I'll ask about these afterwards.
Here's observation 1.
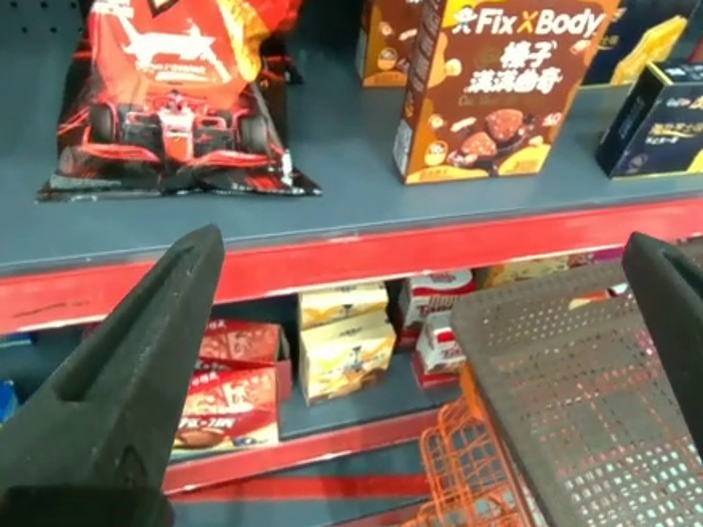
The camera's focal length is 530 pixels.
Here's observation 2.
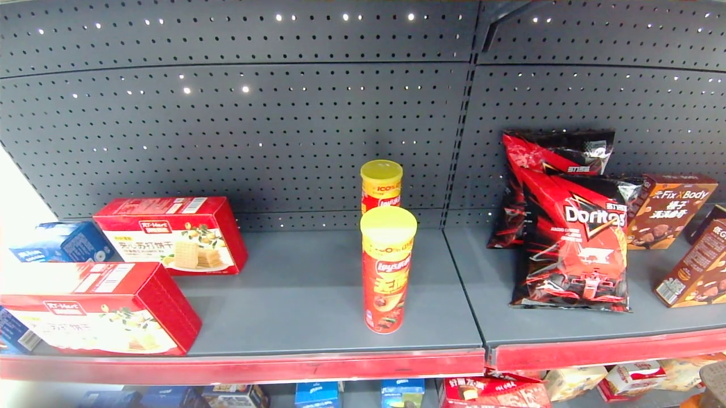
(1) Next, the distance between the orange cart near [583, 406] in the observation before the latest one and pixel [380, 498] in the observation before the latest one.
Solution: 0.664 m
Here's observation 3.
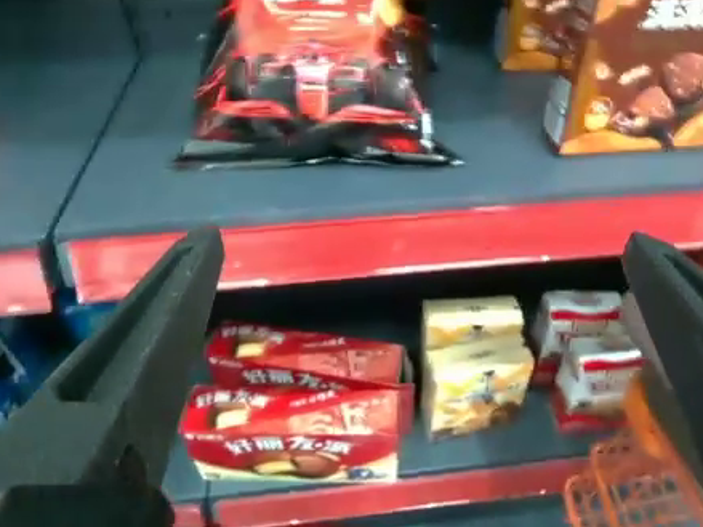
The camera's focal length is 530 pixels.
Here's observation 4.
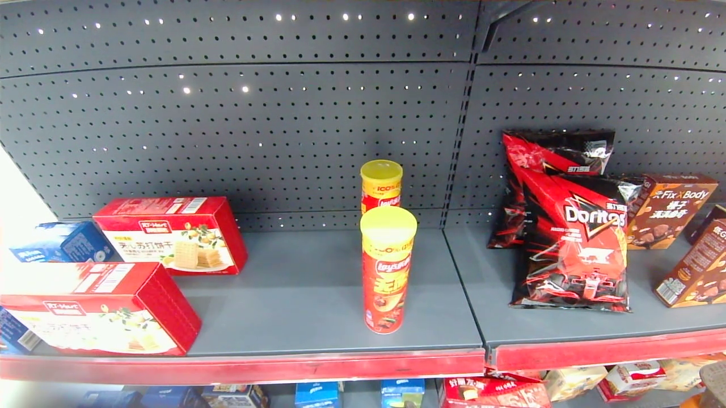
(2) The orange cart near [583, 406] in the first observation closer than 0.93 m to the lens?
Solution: Yep
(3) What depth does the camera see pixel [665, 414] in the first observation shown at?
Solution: 0.506 m
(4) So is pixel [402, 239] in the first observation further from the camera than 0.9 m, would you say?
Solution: Nope
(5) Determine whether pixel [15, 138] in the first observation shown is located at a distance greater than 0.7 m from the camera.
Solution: Nope
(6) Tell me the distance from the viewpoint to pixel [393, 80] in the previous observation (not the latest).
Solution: 0.331 m
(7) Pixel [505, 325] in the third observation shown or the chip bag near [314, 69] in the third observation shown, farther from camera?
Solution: Pixel [505, 325] in the third observation shown
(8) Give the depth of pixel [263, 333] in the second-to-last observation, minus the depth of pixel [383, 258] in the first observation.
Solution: 0.243 m
